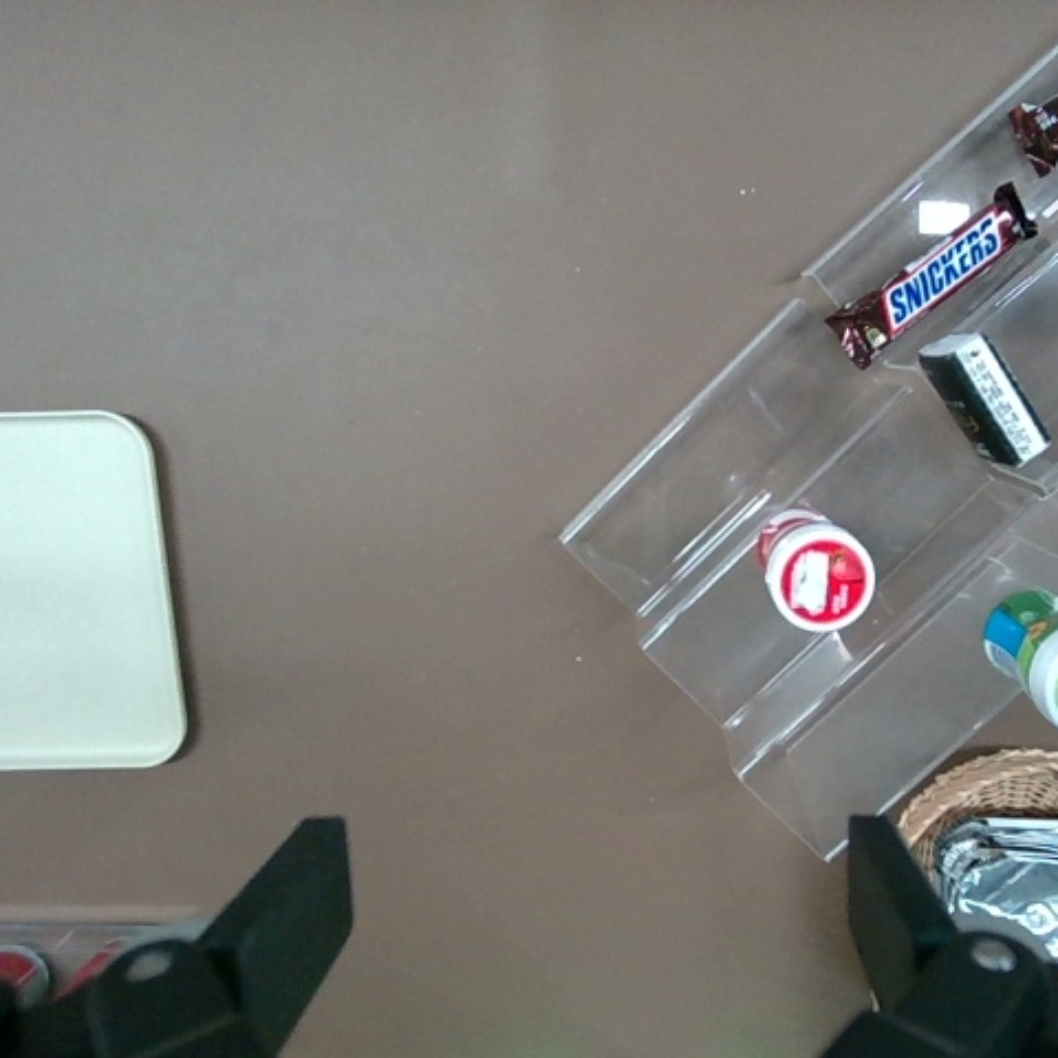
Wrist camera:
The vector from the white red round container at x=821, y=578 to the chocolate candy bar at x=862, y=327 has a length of 0.171 m.
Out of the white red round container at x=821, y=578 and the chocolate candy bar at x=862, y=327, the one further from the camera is the chocolate candy bar.
